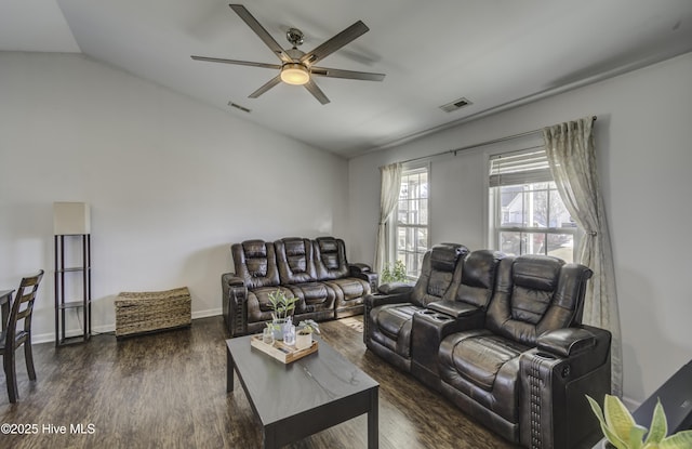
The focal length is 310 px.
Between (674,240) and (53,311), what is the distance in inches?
248

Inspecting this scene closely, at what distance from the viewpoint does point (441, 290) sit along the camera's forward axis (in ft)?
11.0

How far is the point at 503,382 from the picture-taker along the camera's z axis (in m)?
2.01

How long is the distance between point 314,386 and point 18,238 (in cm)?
421

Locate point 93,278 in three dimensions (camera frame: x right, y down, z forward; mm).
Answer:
(-3302, 707, 4020)

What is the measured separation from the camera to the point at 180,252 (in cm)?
455

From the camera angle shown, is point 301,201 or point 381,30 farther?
point 301,201

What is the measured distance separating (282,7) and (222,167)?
2975 mm

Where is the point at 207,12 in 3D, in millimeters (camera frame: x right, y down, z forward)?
(-1207, -1841, 2670)

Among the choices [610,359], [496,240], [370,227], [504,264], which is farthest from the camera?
[370,227]

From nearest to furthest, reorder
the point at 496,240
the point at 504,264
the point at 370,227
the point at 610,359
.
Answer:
the point at 610,359, the point at 504,264, the point at 496,240, the point at 370,227

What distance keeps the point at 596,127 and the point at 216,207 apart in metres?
4.75

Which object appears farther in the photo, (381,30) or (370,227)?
(370,227)

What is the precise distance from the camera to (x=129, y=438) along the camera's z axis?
6.86 ft

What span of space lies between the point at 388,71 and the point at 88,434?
12.4 ft

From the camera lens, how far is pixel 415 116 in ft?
12.6

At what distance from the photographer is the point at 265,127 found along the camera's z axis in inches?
204

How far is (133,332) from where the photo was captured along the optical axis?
12.5 feet

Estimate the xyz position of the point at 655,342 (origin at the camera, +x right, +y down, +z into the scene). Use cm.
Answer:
(234, 89, 232)

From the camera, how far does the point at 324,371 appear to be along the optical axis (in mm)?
2062

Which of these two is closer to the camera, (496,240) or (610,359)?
(610,359)

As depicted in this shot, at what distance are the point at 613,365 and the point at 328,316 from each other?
3.15 meters

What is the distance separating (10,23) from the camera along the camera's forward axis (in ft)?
10.3
